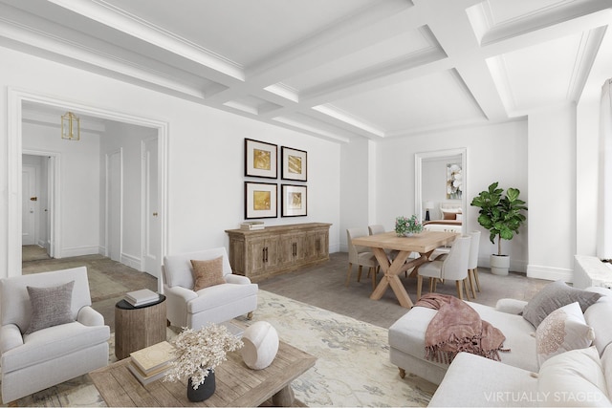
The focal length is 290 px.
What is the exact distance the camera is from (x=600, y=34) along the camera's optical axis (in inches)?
110

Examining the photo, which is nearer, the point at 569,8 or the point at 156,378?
the point at 156,378

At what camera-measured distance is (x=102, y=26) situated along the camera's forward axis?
247 cm

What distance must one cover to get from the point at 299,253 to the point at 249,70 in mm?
3316

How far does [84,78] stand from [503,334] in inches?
182

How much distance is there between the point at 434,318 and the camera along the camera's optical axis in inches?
81.8

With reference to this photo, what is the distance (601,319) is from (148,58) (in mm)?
4342

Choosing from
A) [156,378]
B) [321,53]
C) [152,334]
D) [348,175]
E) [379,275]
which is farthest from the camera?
[348,175]

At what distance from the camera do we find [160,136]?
13.3ft

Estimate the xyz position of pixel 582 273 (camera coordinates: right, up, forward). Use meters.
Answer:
(3.20, -0.81, 3.41)

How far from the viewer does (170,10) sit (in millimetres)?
2482

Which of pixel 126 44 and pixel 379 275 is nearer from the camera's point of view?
pixel 126 44

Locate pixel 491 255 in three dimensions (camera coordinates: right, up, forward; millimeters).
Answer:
(3310, -919, 5238)

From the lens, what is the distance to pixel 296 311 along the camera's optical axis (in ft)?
11.1

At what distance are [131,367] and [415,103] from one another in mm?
4937

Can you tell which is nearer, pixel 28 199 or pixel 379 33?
pixel 379 33

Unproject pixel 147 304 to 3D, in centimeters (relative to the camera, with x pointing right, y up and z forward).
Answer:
(-129, -82, 241)

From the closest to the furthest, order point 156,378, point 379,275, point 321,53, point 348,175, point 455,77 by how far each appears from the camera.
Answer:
point 156,378, point 321,53, point 455,77, point 379,275, point 348,175

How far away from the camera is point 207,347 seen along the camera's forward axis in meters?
1.42

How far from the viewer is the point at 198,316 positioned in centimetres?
266

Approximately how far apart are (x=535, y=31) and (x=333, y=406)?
3.45m

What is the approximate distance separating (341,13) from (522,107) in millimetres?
4103

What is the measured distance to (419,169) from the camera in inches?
257
